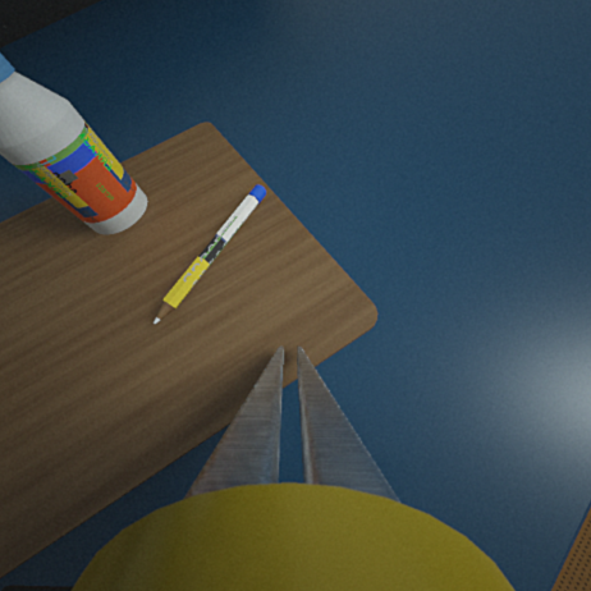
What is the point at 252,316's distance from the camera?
0.162 m

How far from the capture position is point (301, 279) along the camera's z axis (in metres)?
0.169

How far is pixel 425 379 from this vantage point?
0.139m

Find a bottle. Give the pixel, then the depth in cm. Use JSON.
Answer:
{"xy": [44, 138], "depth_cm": 14.1}

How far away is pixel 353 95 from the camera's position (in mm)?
257

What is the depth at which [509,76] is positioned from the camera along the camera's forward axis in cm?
23.6

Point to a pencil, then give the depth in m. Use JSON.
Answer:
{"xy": [210, 252], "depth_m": 0.176}

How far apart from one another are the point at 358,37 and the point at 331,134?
7.90 inches

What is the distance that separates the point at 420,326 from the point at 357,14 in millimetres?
458

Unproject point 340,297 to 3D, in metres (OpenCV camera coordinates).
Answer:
(0.027, -0.001, 0.160)

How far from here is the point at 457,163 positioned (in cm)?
19.9

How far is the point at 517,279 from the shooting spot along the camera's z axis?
155 mm

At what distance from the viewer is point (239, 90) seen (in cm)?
29.4

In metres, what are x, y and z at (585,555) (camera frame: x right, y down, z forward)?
(0.656, 0.585, 0.677)

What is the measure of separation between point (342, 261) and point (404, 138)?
0.136 metres

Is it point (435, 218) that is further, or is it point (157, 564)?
point (435, 218)

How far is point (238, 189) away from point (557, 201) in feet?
0.737

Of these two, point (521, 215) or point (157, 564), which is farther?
point (521, 215)
